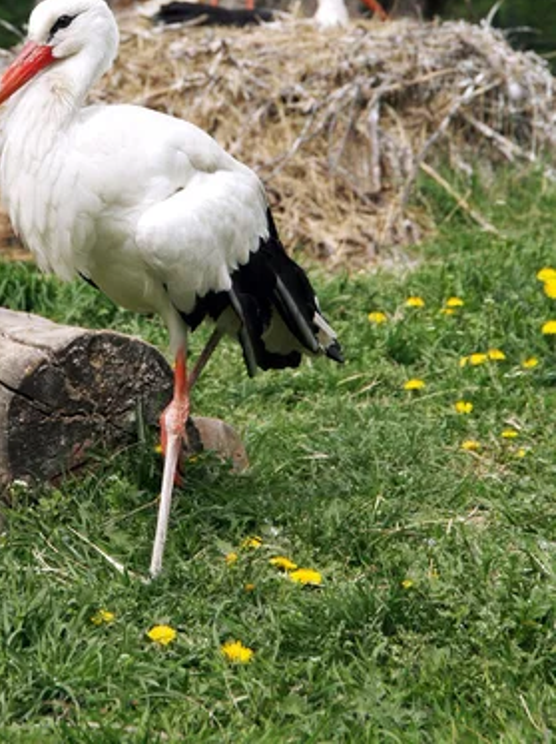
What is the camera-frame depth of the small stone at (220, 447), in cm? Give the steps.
Edges: (192, 422), (247, 456)
True size across the view ~ 18.8 cm
Size in the image = sqrt((247 - 192)**2 + (456 - 422)**2) = 65 px
Focal length ~ 3250 px
Distance from the camera = focal length * true size / size in the image = 3250 * 18.8 / 65 = 940.0 cm
